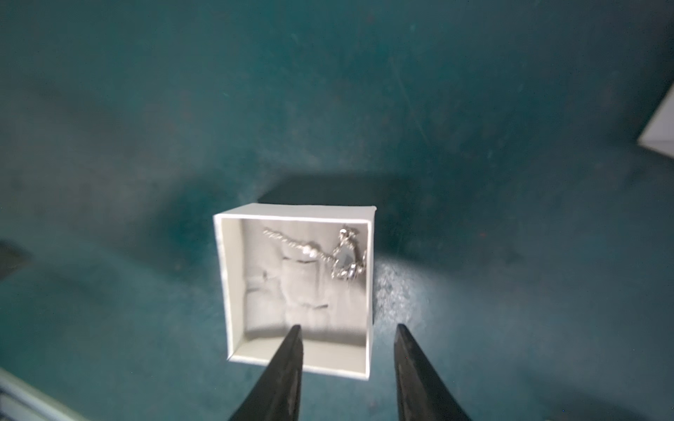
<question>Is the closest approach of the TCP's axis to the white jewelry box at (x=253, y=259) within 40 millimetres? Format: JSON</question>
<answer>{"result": false}</answer>
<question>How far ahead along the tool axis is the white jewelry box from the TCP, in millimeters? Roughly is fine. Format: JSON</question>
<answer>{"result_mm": 49}</answer>
